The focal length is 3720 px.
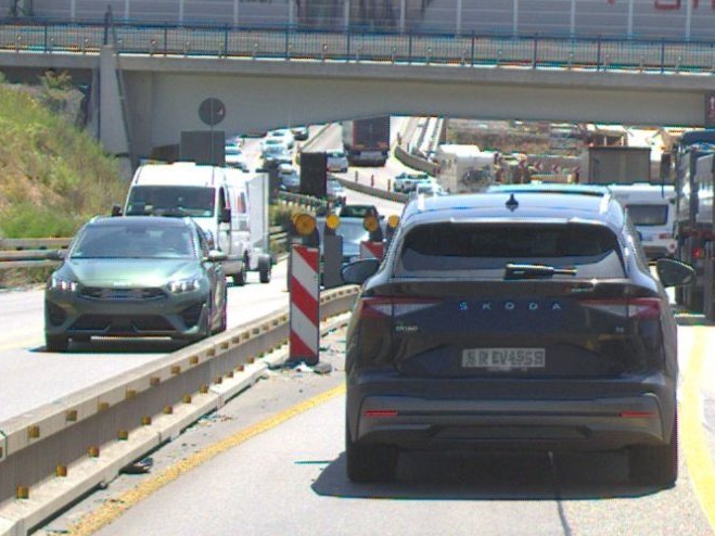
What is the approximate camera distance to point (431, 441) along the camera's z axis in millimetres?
19061

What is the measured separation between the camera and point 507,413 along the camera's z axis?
62.3 feet

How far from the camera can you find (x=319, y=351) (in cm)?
3452

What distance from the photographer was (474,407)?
19093mm

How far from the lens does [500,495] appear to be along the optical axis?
65.3 ft

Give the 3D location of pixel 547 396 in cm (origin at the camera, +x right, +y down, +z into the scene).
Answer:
(97, 66, 1904)

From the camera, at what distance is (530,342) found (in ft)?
62.5

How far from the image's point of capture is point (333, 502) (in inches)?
762

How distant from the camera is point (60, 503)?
1698 centimetres

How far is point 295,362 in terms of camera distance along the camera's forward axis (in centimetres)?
3429
